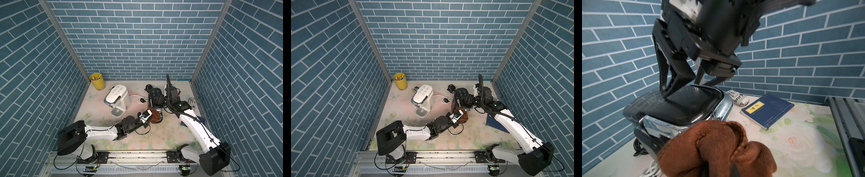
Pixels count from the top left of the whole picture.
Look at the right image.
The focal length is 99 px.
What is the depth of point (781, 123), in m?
0.360
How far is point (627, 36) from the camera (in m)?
0.427
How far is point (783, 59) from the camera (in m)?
0.445
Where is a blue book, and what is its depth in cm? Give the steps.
Location: (767, 111)
Edges: (758, 98), (778, 120)
Apparent span = sqrt((778 - 758)^2 + (120 - 98)^2) = 30 px
Real span ≈ 13.2 cm
Distance = focal length * real span / apparent span = 99 * 13.2 / 30 = 43.6 cm
